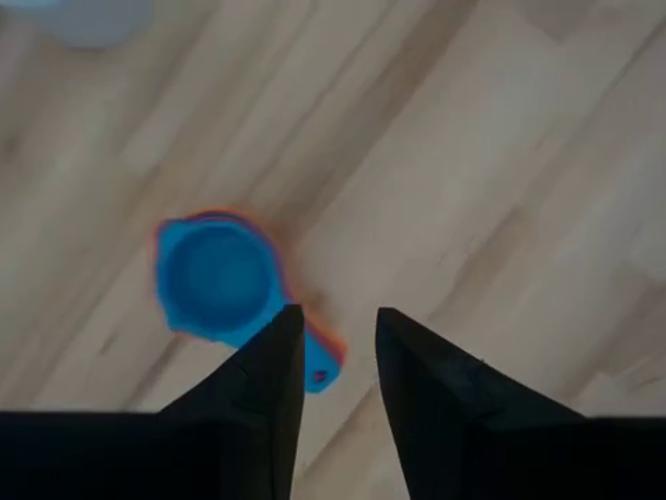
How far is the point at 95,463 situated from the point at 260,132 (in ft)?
0.996

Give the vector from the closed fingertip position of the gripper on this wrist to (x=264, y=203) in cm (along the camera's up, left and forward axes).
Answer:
(5.4, 5.4, 21.5)

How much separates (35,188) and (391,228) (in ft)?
0.854

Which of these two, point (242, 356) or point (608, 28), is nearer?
point (242, 356)

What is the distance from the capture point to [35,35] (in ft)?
0.973

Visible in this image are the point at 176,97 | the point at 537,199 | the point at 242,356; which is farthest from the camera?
the point at 537,199

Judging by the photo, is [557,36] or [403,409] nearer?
[403,409]

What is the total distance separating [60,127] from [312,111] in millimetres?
179

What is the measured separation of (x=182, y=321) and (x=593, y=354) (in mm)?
313

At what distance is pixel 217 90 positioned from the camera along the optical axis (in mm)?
312

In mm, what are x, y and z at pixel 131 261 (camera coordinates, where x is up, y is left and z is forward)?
(-9, 149, 322)

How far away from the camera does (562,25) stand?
0.326 metres

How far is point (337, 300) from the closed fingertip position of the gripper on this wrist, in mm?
230

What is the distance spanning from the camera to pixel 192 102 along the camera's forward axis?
31.1 cm

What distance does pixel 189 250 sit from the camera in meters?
0.270

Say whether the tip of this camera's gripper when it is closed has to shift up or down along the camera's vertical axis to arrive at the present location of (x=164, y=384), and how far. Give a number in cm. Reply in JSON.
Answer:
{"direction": "down", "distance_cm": 8.3}

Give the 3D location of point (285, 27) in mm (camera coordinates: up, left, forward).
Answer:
(155, 34, 310)

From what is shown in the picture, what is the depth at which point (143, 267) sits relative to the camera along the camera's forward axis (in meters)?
0.324

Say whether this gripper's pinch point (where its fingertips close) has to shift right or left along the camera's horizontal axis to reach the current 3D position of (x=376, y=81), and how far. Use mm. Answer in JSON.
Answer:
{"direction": "right", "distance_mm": 27}

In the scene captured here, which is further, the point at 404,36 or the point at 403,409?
the point at 404,36

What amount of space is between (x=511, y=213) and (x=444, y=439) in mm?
300

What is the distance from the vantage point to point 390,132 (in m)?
0.326

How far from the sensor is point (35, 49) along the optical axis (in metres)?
0.298

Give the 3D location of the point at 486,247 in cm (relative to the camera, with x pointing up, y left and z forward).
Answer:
(0.1, -11.4, 34.3)

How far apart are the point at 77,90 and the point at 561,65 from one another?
13.55 inches

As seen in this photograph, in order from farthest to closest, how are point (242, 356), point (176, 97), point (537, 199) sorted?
point (537, 199) → point (176, 97) → point (242, 356)

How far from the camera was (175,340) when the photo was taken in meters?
0.333
